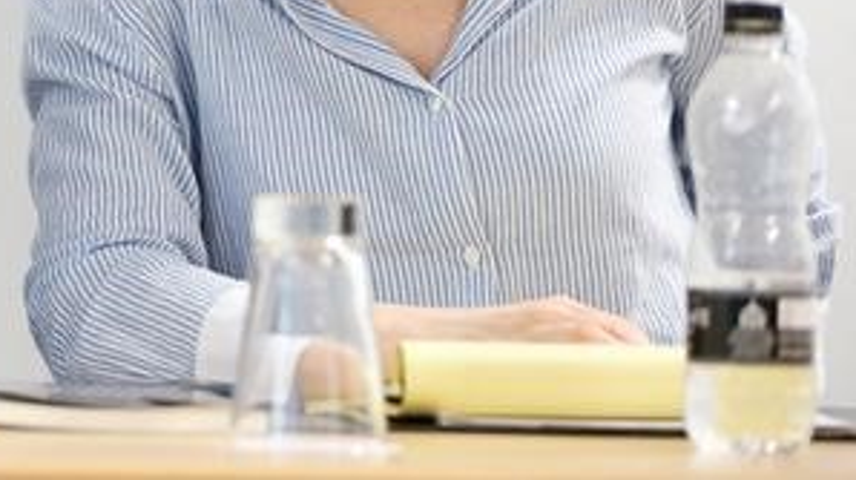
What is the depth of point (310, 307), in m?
3.528
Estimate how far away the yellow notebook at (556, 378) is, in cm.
367.4
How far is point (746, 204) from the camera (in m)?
3.643
